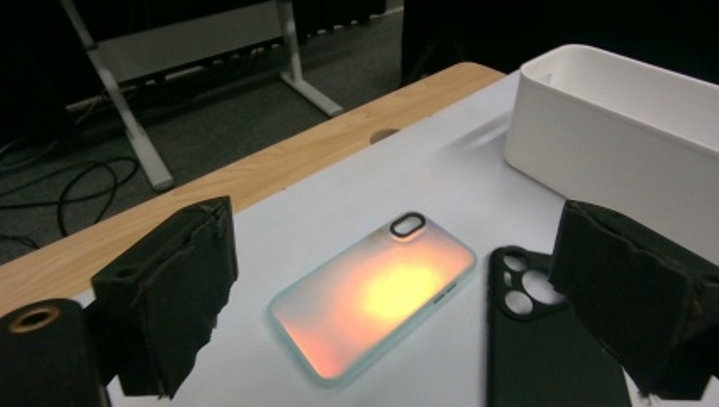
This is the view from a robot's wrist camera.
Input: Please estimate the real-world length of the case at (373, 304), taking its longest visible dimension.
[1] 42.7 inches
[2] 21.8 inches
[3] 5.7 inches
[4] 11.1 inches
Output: 3
